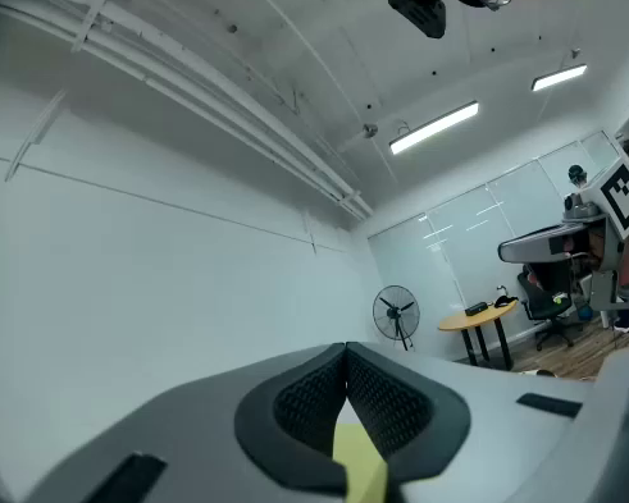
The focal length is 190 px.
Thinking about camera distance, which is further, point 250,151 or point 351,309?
point 351,309

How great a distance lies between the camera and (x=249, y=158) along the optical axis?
190.8 centimetres

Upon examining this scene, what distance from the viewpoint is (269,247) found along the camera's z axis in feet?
5.365

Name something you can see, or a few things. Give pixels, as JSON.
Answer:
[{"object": "tablecloth", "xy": [363, 475]}]

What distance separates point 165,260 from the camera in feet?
3.024

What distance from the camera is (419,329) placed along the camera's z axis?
96.71 inches

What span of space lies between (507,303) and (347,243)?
91.85 inches

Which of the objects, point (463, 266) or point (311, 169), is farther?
point (463, 266)

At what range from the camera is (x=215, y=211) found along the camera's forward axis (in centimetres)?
131.6

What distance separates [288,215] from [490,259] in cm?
272.4

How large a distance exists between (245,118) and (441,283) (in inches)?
116.84

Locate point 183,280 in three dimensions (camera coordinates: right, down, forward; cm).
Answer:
(-71.5, 15.9, 96.7)

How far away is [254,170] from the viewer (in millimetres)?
1911

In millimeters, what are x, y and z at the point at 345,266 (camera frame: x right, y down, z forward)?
(428, 217, 2671)

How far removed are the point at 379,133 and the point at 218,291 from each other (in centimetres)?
282.2

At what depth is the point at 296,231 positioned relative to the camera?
2.114 meters

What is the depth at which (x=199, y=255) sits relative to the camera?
1.099m

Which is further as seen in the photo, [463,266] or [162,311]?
[463,266]
